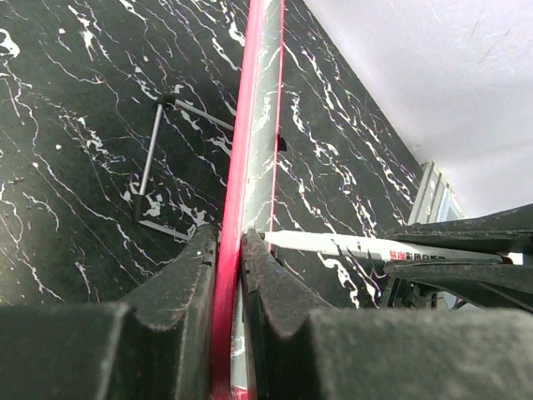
The board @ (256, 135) within 6.2 centimeters of the fingers' ends? Answer: Yes
Is the white marker @ (333, 244) less than 3.1 centimeters from the gripper's fingertips? Answer: No
